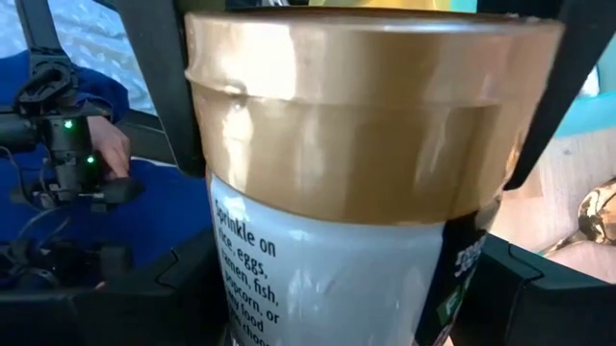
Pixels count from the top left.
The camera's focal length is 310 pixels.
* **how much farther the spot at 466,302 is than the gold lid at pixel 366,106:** 1.4 inches.
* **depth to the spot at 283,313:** 2.2 inches.
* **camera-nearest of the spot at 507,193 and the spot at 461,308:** The spot at 461,308.
